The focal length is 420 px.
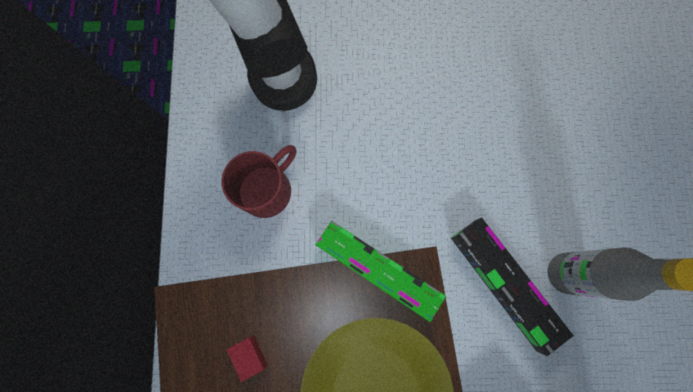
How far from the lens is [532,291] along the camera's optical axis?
1.889ft

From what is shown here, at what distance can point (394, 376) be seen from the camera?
59.3cm

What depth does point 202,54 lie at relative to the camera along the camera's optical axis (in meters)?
0.692

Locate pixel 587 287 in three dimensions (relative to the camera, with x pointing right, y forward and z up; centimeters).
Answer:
(29.5, 51.8, -11.2)

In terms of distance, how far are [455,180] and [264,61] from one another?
327 mm

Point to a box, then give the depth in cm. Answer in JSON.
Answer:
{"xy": [511, 287], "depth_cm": 57.7}

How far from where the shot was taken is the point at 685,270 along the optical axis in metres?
0.389

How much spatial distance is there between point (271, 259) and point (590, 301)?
1.531 feet

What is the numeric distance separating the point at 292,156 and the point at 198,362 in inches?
12.86

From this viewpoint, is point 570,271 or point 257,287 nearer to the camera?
point 570,271

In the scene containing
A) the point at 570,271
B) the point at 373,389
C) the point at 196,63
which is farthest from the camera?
the point at 196,63

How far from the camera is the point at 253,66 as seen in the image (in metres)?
0.524

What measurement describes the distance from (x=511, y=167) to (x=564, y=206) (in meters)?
0.095

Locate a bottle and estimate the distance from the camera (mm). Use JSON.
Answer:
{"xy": [618, 273], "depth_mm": 460}

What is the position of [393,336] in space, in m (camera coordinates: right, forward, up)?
(0.066, 0.593, -0.198)

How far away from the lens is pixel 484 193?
2.097 ft

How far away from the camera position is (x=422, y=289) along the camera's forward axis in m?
0.578

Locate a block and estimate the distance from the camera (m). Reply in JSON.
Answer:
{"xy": [247, 358], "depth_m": 0.579}

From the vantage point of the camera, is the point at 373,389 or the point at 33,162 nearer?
the point at 373,389

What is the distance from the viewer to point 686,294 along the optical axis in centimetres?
60.6
